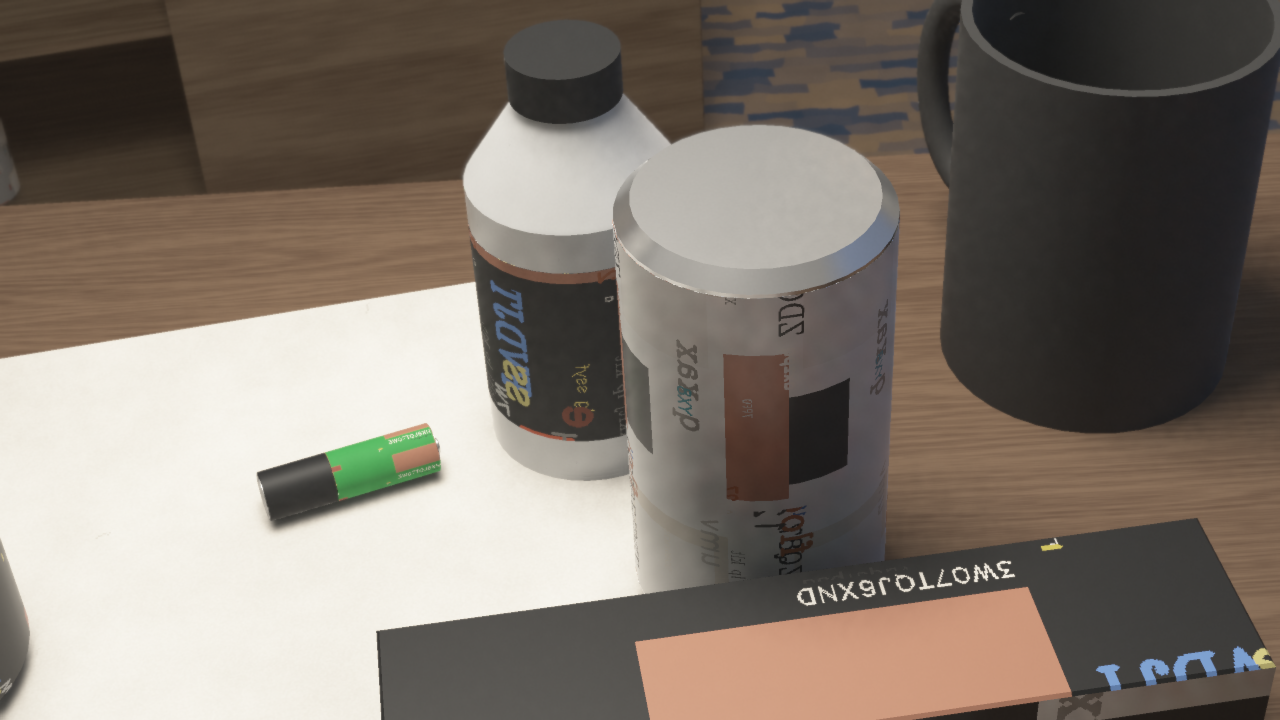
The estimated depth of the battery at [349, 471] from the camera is 21.7 in.
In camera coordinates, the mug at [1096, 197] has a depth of 20.5 in.
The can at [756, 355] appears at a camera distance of 17.4 in.
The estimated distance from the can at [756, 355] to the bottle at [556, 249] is 3.5 in.
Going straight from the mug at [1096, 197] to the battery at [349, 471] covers 8.5 in.
